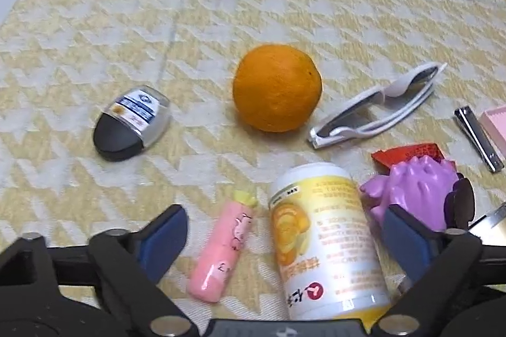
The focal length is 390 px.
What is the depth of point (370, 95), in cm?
23.4
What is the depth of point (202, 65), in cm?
28.4
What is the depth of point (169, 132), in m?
0.240
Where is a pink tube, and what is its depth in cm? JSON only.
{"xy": [215, 266], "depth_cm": 17.4}
